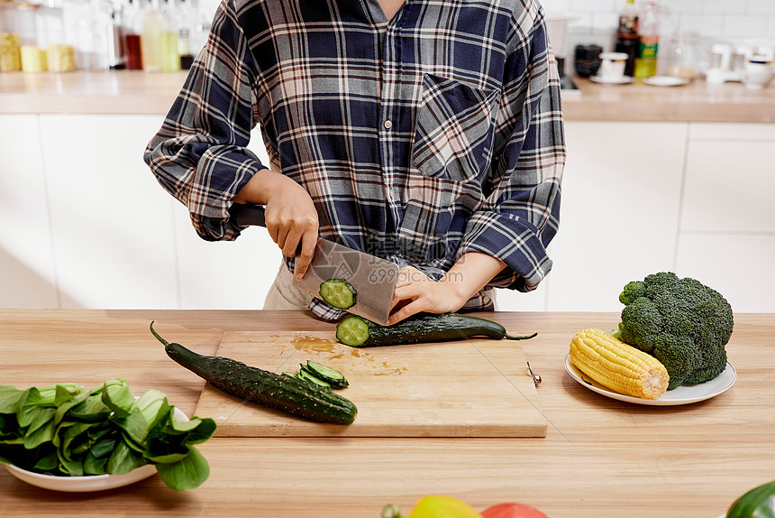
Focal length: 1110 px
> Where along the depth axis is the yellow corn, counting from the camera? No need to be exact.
1.3 meters
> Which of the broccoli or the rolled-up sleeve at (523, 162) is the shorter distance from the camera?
the broccoli
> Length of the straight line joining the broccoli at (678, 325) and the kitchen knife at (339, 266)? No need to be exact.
0.5 meters
